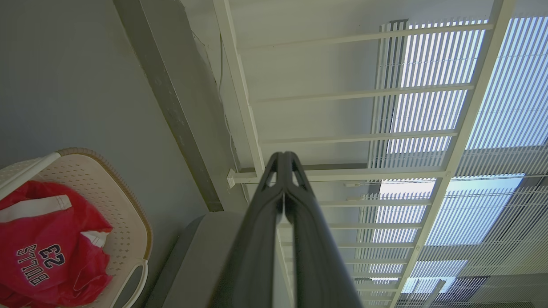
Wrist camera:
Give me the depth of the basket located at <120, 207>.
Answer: 448 mm
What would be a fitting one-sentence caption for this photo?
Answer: A dark gripper points into a dim room with a basket of red clothing, a white metal frame and window blinds.
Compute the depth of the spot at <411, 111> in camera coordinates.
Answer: 864 mm
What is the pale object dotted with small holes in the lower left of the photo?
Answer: It is a laundry-style basket.
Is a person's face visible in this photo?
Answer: No, there is no face visible in the photo.
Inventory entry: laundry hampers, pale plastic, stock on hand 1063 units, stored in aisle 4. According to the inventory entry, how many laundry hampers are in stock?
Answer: 1063 units
